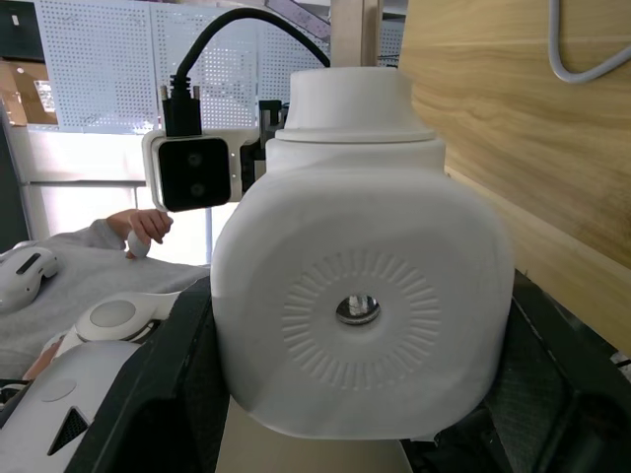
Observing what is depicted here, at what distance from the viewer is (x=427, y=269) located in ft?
0.22

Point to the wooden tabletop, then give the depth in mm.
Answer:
(532,138), 348 mm

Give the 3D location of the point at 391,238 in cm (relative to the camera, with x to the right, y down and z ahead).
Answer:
(1.3, 0.0, 6.7)

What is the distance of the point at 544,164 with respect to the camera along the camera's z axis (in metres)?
0.34

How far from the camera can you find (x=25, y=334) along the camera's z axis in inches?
28.00

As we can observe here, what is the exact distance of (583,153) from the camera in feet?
0.97

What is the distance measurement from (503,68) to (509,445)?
408 mm

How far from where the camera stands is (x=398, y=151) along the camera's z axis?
6.8cm

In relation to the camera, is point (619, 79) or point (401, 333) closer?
point (401, 333)

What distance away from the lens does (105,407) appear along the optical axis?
0.06 metres

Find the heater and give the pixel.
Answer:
(360,297)

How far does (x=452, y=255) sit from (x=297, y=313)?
0.03m

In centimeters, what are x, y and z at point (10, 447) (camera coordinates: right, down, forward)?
(-16.8, 11.4, 20.8)

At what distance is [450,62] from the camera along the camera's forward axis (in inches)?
19.02

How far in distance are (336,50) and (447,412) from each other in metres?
0.08

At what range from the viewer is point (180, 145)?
222 mm

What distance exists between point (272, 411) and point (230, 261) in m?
0.03

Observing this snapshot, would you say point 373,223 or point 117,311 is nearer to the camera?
point 373,223

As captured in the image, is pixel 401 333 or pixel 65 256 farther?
pixel 65 256
